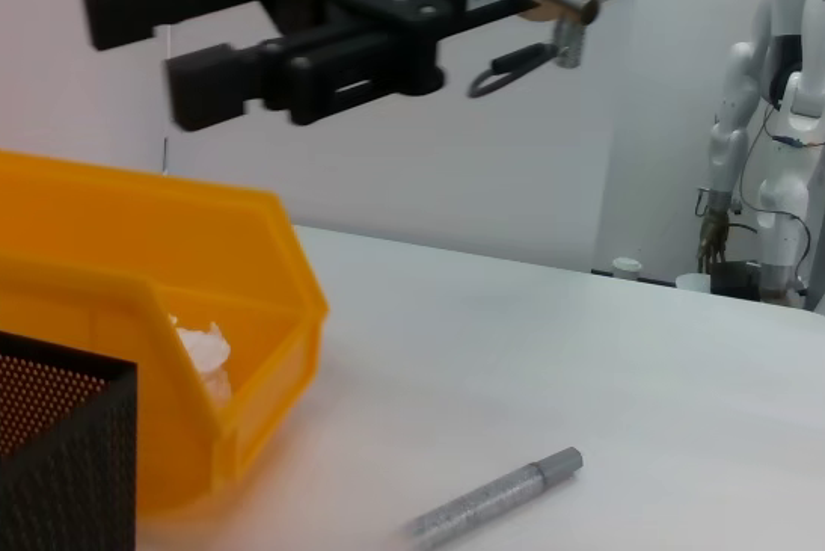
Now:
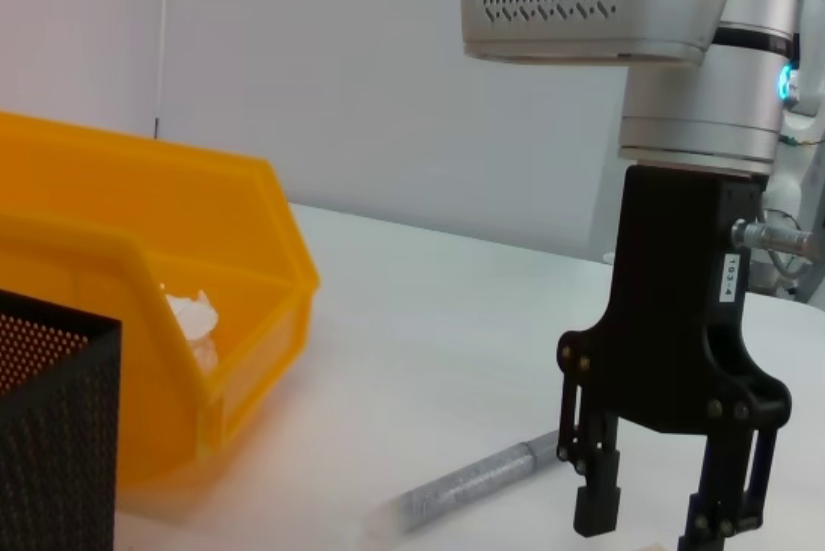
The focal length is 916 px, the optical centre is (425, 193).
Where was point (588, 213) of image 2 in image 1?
[593, 227]
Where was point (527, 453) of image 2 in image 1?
[536, 474]
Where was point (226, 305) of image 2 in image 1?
[238, 336]
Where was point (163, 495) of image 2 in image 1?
[182, 527]
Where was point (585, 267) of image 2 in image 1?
[593, 284]
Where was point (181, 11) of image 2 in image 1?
[186, 40]
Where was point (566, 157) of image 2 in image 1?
[569, 173]
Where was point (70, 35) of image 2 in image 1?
[78, 70]
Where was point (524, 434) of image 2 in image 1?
[532, 455]
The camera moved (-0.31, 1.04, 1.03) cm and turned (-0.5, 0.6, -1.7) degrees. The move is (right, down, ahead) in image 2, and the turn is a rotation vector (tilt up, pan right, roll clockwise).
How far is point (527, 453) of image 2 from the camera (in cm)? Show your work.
Same point in image 1: (536, 474)
Lens distortion: small
With the camera's turn undone = (536, 474) rotated by (0.5, -0.6, 1.7) degrees = (518, 468)
Parallax in y = 468 − 453 = 15 px
Pixels from centre = 468 − 193 = 275 px
Depth = (focal length × move down − pixels from centre × move ahead) / parallax = (916 × 1.04 − 275 × 1.03) / 15 = (952.64 − 283.25) / 15 = 669.39 / 15 = 44.6 cm
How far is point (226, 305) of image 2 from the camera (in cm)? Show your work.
Same point in image 1: (238, 336)
Lens distortion: small
With the camera's turn undone = (238, 336) rotated by (0.5, -0.6, 1.7) degrees = (224, 322)
Parallax in y = 322 − 305 = 17 px
Pixels from centre = 322 − 193 = 129 px
Depth = (focal length × move down − pixels from centre × move ahead) / parallax = (916 × 1.04 − 129 × 1.03) / 17 = (952.64 − 132.87) / 17 = 819.77 / 17 = 48.2 cm
